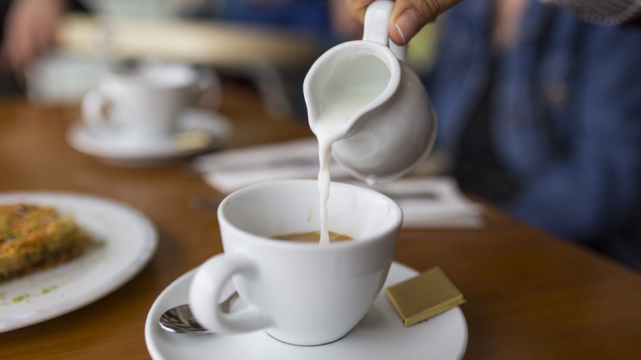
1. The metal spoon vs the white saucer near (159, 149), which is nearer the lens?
the metal spoon
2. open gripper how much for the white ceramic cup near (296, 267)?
7.5cm
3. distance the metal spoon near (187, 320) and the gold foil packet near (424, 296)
11.3cm
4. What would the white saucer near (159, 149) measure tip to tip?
13.2cm
